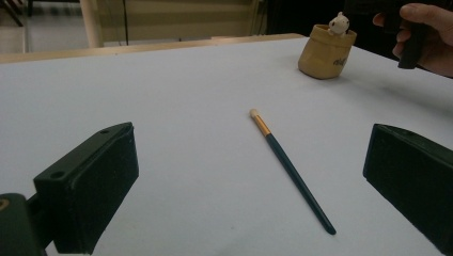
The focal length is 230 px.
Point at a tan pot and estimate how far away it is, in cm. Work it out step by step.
Position in the image: (323, 59)
Opposite edges: (306, 43), (346, 59)
Size in pixels = √((346 - 306)² + (59 - 43)²) = 43 px
True size ≈ 7.2 cm
Depth = focal length × true size / size in pixels = 230 × 7.2 / 43 = 38.5 cm
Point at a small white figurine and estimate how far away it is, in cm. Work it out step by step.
Position in the image: (339, 24)
Opposite edges: (332, 19), (344, 32)
Size in pixels = √((344 - 332)² + (32 - 19)²) = 18 px
True size ≈ 2.7 cm
Depth = focal length × true size / size in pixels = 230 × 2.7 / 18 = 34.5 cm
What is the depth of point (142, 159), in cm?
19.9
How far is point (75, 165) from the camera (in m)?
0.061
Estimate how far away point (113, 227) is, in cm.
14.9
